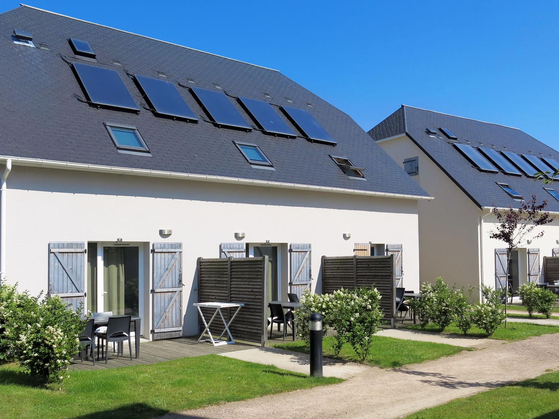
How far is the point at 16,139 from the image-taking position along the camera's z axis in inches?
383

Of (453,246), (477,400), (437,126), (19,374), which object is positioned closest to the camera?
(477,400)

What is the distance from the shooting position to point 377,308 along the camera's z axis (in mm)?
9352

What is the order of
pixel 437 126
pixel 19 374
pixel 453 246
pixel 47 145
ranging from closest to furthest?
pixel 19 374
pixel 47 145
pixel 453 246
pixel 437 126

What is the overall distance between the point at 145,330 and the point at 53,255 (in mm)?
2506

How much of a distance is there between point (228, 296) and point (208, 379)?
329cm

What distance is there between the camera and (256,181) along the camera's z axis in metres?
12.3

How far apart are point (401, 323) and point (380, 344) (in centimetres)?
377

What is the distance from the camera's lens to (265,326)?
1029 centimetres

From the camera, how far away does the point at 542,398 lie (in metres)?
6.59

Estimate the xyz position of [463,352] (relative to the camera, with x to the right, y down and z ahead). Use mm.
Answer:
(3335, 2593, 10074)

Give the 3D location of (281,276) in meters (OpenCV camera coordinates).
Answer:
(0.05, 1.64, 13.47)

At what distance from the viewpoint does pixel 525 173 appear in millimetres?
21886

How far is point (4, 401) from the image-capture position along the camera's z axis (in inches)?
256

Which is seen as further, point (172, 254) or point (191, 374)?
point (172, 254)

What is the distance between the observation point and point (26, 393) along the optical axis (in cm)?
687

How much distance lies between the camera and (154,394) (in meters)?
6.99

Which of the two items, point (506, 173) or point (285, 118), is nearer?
point (285, 118)

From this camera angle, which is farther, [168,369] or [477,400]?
[168,369]

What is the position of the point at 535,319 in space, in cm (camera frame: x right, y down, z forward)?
(683, 293, 1484)

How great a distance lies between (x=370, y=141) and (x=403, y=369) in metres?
10.2

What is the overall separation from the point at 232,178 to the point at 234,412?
252 inches

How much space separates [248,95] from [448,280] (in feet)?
30.1
